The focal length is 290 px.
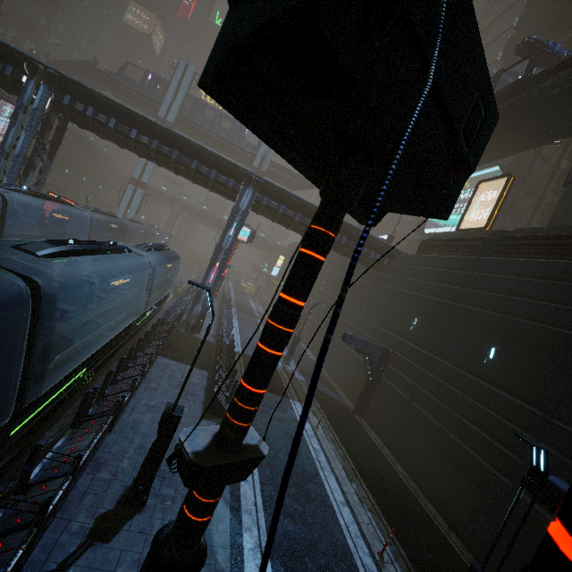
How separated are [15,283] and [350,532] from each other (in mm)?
11331

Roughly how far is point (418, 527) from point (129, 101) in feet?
181

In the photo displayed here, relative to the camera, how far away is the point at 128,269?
12992 mm

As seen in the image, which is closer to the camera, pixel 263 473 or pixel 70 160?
pixel 263 473

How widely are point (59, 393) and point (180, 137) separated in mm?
17118

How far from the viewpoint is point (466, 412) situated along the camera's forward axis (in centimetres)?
1291

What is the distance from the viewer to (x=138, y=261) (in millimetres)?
13031

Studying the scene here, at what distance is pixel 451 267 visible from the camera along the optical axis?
56.6 ft

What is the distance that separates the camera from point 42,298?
5574mm

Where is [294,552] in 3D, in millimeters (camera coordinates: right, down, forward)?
(229, 7182, 7699)

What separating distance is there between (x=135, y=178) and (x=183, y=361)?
111 ft

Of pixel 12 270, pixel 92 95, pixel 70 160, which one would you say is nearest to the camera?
pixel 12 270

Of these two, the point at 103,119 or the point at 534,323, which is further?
the point at 103,119

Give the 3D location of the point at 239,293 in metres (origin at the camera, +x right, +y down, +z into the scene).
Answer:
(-8.25, 1.36, 51.28)

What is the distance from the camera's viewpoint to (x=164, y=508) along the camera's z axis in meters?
7.32

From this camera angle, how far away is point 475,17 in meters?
2.30

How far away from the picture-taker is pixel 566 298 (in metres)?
11.1

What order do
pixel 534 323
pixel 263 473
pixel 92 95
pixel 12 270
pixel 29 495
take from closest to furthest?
pixel 12 270 → pixel 29 495 → pixel 263 473 → pixel 534 323 → pixel 92 95

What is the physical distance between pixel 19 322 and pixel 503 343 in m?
16.6

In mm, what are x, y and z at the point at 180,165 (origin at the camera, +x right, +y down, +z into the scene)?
(-7137, -8170, 19438)

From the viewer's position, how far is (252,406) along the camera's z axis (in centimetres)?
267

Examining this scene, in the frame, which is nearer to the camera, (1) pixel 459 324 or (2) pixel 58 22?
(1) pixel 459 324

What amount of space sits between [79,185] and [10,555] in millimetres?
58735
